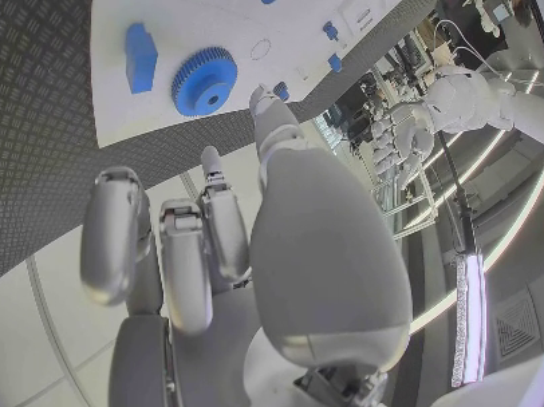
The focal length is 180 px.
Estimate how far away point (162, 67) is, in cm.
11.0
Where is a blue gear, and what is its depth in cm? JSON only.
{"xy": [208, 78], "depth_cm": 13.1}
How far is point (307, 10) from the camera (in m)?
0.150
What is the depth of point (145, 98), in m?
0.121
